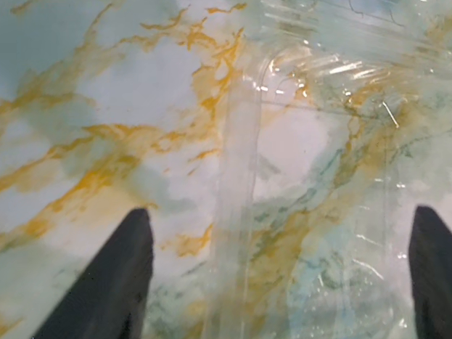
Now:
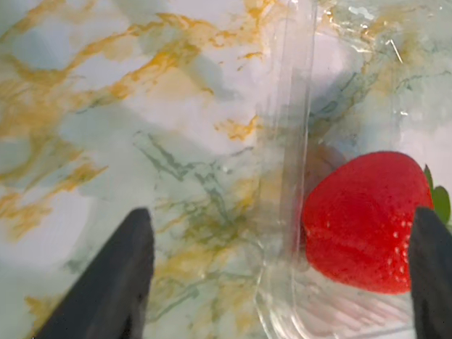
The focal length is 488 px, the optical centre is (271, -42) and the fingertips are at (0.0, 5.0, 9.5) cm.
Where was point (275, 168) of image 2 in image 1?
[237, 280]
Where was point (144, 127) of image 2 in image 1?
[68, 263]
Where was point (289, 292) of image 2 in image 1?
out of view
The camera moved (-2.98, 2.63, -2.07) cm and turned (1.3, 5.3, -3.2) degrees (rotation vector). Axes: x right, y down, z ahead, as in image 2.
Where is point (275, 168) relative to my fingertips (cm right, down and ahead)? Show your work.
Match in image 1: (237, 280)
Lens distortion: small
Without the rotation = (237, 280) rotated by (-1.3, -5.3, 3.2) degrees = (171, 297)
Parallax in y = 297 − 168 = 129 px
Pixels from centre = 297 − (-42) = 339 px
Depth = (focal length × move down − pixels from centre × move ahead) / parallax = (488 × 2.63 − 339 × (-2.07)) / 129 = (1283.44 − (-701.73)) / 129 = 1985.17 / 129 = 15.4 cm
Right of the camera ≈ 0.1 cm
Down from the camera ≈ 6.2 cm
Offset = (right, down, depth) − fingertips = (0.1, 6.2, 15.4) − (0.0, 5.0, 9.5) = (0.1, 1.2, 5.9) cm
Is that point where the fingertips would close? no
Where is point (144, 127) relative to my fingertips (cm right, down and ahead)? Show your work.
Match in image 1: (68, 263)
Lens distortion: small
Without the rotation = (68, 263) rotated by (-1.3, -5.3, 3.2) degrees = (-9, 279)
Parallax in x = -9 − 144 = -153 px
Pixels from centre = -9 − 271 = -280 px
Depth = (focal length × move right − pixels from centre × move ahead) / parallax = (488 × (-2.98) − (-280) × (-2.07)) / (-153) = (-1454.24 − 579.6) / (-153) = -2033.84 / (-153) = 13.3 cm
Right of the camera ≈ -3.5 cm
Down from the camera ≈ 4.3 cm
Offset = (right, down, depth) − fingertips = (-3.5, 4.3, 13.3) − (0.0, 5.0, 9.5) = (-3.5, -0.7, 3.8) cm
Is that point where the fingertips would close? no
